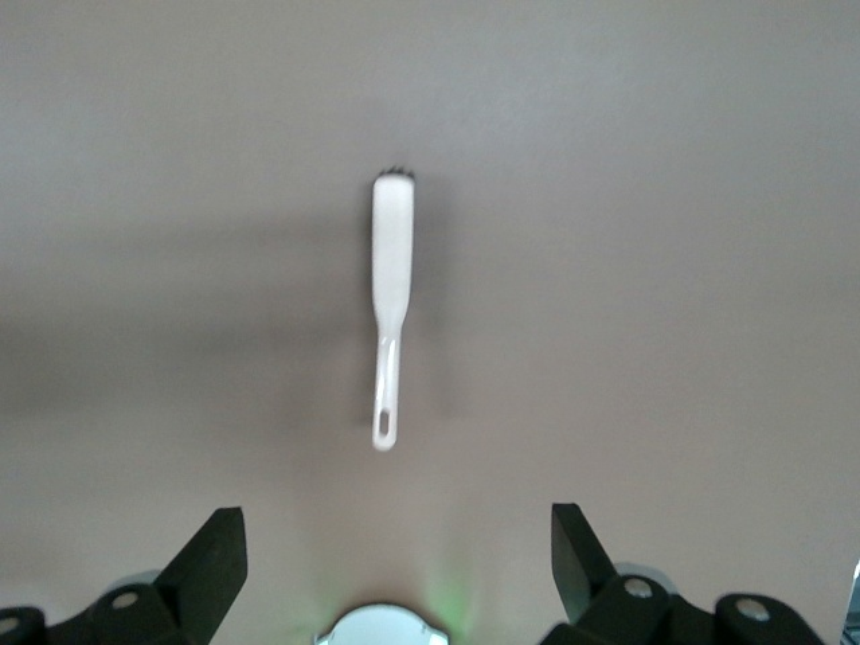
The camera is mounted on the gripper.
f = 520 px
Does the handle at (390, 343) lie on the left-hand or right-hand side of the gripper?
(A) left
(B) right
A
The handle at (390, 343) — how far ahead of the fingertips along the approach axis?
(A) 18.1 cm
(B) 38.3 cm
B
